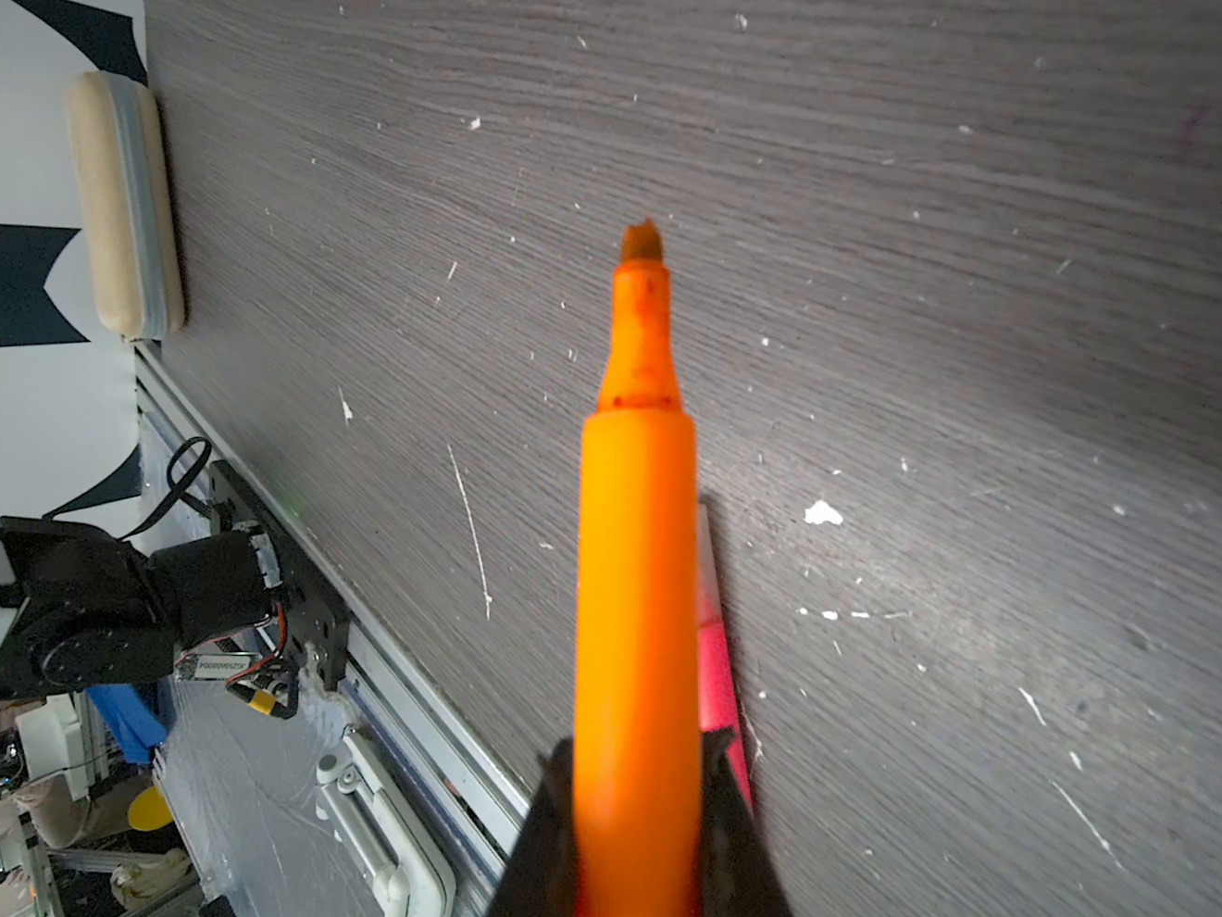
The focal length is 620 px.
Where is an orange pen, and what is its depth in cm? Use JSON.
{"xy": [635, 745], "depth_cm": 7.0}
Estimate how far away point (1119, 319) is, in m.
0.13
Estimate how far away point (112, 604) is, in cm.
34.0
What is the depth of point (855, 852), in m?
0.19
